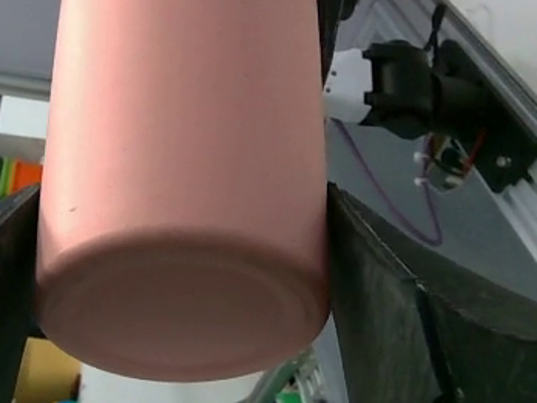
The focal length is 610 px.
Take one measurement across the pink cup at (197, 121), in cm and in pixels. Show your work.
Actual span ~ 6.1 cm
Edge pixels: (50, 121), (323, 121)
Span in pixels = 323 - 50 = 273 px
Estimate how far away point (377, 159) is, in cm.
83.8
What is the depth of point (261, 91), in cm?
12.6
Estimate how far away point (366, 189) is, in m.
0.85
